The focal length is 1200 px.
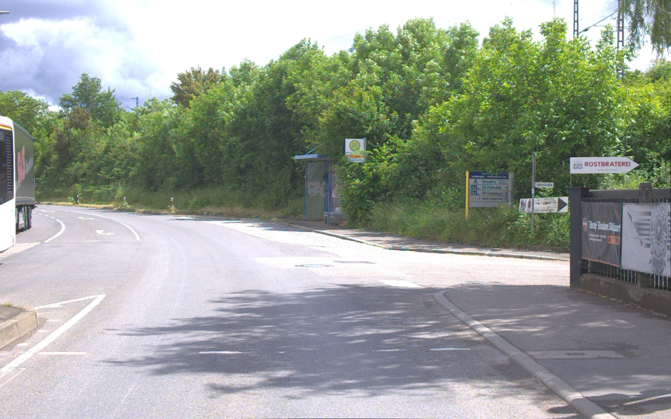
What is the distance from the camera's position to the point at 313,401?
8556 millimetres

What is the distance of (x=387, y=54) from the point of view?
50057 millimetres

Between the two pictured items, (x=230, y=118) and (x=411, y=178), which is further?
(x=230, y=118)

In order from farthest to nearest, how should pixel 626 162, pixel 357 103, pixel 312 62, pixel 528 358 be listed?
pixel 312 62
pixel 357 103
pixel 626 162
pixel 528 358

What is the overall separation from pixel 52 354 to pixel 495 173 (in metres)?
26.2

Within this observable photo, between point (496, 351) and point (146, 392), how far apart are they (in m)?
3.56

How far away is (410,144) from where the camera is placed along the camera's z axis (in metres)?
43.4

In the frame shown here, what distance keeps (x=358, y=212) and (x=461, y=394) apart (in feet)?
121

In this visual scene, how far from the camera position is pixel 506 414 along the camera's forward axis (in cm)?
802

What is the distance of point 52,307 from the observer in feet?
49.7

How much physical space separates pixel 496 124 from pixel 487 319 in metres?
23.5

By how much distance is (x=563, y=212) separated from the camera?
112 feet

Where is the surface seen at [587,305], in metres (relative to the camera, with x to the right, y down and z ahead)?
(3.12, 1.22, 14.68)

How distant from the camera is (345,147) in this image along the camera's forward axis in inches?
1828

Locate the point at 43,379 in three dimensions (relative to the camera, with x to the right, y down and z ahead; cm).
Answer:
(-228, 136, 942)

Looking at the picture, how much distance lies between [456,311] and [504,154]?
21.8 m

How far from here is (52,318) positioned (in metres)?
13.8

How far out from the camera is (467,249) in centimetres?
3277

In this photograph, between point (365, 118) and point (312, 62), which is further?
point (312, 62)

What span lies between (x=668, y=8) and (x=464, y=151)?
21.3 metres

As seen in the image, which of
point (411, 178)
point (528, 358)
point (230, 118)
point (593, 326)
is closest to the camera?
point (528, 358)

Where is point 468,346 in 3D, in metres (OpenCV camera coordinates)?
(1.27, 1.32, 11.32)

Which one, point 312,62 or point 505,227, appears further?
point 312,62
